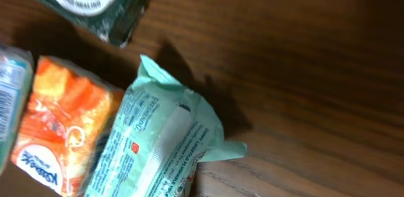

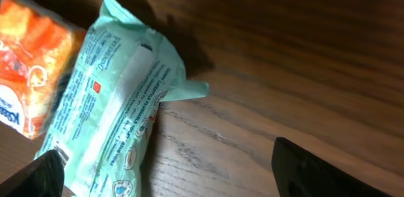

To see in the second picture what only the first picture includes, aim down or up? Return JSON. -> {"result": "up"}
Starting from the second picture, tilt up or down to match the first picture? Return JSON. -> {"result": "up"}
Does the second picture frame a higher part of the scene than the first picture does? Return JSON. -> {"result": "no"}
